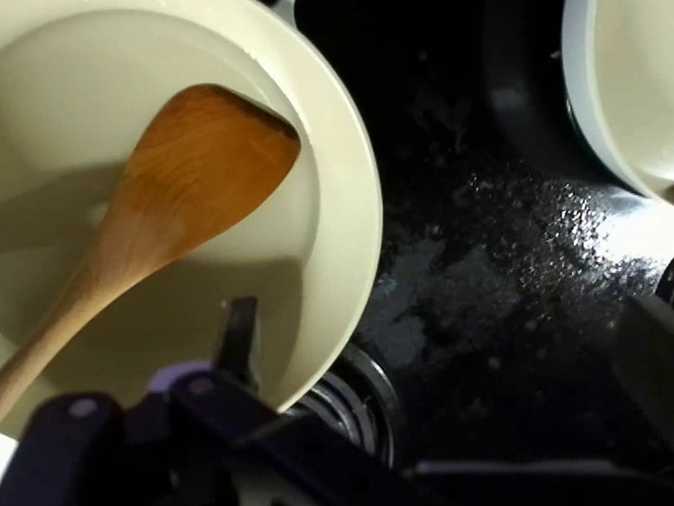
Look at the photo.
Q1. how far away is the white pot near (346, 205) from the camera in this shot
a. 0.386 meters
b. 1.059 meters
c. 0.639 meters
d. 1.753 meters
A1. a

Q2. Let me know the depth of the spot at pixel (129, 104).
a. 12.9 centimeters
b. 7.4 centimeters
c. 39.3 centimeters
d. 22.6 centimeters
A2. c

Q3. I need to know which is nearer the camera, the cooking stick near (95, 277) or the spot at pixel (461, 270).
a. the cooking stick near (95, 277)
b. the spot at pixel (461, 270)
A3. a

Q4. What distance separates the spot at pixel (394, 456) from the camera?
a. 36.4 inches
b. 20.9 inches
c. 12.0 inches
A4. b

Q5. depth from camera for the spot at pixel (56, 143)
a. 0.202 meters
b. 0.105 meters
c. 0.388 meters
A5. c

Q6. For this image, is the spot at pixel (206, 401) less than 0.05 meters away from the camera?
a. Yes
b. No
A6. b

